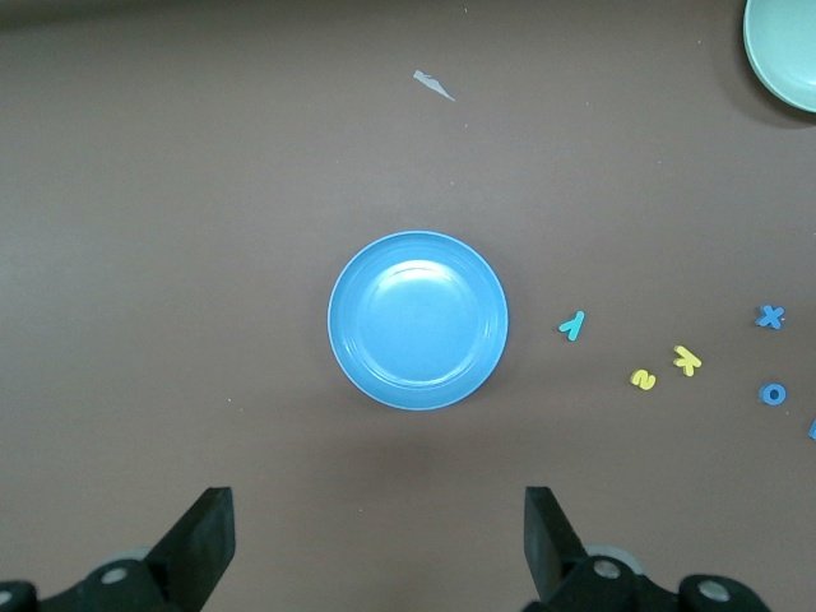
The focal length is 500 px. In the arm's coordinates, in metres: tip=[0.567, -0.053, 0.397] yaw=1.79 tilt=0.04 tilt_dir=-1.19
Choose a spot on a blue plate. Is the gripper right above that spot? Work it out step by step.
Blue plate: at (417, 305)
Spot straight below the gripper: (417, 333)
Gap right in the picture ≈ 0.000 m
Gap up in the picture ≈ 0.032 m
Picture right, in the arm's axes = (cos(yaw), sin(yaw)) = (cos(1.79), sin(1.79)) = (-0.217, 0.976)
Picture up, in the arm's axes = (-sin(yaw), cos(yaw)) = (-0.976, -0.217)
Move = gap right * picture right + gap up * picture up = 0.000 * (-0.217, 0.976) + 0.032 * (-0.976, -0.217) = (-0.031, -0.007) m
Goal = tip + move = (0.567, -0.053) + (-0.031, -0.007) = (0.536, -0.060) m
Length of the move = sqrt((-0.031)^2 + (-0.007)^2) = 0.032 m
Lined up (within 0.02 m)? 0.032 >= 0.02, so no
